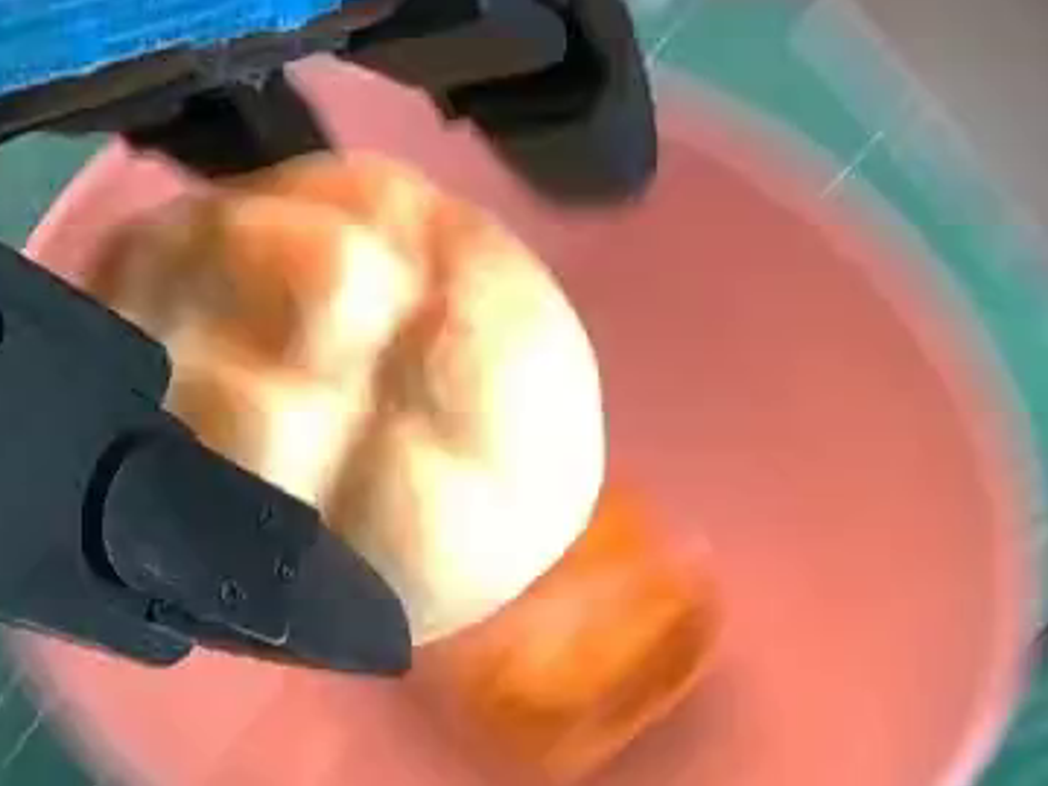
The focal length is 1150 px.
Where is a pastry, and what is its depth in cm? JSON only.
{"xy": [585, 653], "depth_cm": 22.2}
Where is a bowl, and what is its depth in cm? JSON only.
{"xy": [862, 466], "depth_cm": 25.1}
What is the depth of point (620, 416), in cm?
28.7
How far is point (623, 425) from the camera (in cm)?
28.7
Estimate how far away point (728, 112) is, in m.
0.445
